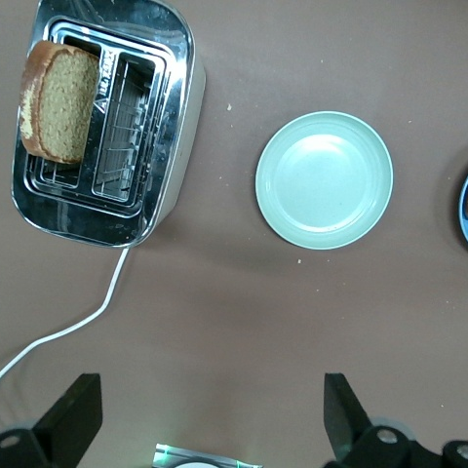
Question: To slide the metal toaster away from the centre of the photo, which side of it should you push on, left or right?
Answer: right

Question: If only the left half of the picture were blacked out, would the metal toaster be mostly blacked out too?
Answer: yes

